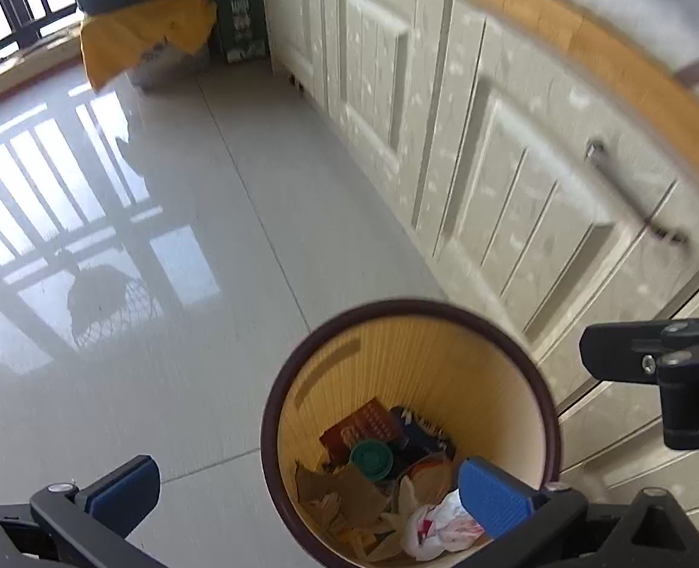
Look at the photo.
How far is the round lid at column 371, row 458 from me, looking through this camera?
approximately 494 mm
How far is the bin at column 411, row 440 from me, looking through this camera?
approximately 520 mm
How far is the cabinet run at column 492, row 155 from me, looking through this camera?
approximately 450 mm
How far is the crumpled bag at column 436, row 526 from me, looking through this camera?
approximately 370 mm
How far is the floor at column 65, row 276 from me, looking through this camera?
approximately 745 mm
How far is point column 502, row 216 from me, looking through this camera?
approximately 470 mm
